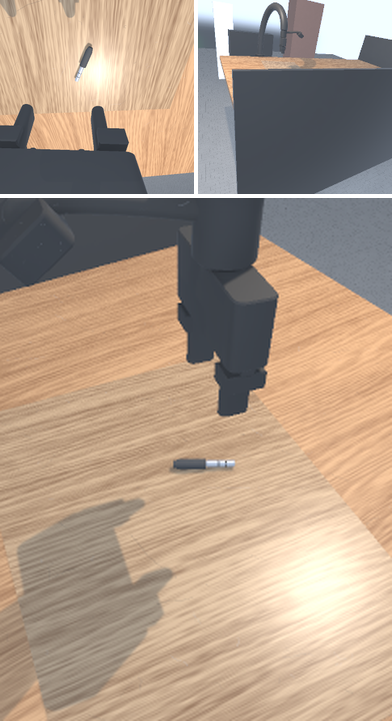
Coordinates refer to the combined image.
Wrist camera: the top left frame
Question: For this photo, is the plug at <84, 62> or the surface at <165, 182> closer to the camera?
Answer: The plug at <84, 62>.

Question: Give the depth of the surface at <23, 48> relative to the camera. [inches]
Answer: 9.6 in.

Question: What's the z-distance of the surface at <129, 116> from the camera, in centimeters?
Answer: 35.5 cm.

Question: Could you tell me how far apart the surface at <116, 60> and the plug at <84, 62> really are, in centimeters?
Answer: 5.4 cm.

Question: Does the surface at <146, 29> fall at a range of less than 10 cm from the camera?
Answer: No.

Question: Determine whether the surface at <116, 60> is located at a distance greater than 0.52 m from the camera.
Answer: No.

